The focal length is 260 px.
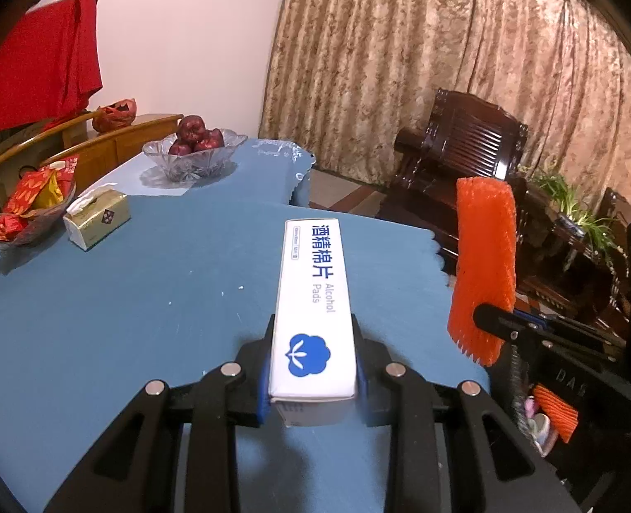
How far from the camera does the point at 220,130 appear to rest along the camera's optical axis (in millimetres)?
608

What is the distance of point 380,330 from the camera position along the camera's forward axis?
0.910 ft

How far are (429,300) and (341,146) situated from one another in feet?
6.604

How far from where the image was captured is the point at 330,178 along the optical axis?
2.084m

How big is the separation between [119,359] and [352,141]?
218.1 cm

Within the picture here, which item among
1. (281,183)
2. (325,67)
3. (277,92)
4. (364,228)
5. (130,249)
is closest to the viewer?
(130,249)

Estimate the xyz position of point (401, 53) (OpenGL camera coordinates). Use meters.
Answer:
(0.676, 1.581, -1.430)

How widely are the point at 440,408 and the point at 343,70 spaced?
2292 millimetres

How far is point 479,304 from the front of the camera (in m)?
0.143

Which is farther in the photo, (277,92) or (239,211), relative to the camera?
(277,92)

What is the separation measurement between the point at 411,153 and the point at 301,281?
4.081 feet

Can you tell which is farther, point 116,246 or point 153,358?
point 116,246

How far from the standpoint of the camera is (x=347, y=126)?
1.954 metres

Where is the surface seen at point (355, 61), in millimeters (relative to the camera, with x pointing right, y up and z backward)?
(332, 1591, -1620)

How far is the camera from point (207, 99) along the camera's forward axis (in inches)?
62.48

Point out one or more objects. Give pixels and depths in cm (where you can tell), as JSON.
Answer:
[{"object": "blue table", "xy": [125, 319], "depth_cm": 22.8}, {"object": "tissue box", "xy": [97, 216], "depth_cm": 30.1}, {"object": "snack dish", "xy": [29, 208]}]

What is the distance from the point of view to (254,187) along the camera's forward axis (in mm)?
542

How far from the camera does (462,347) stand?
0.162m
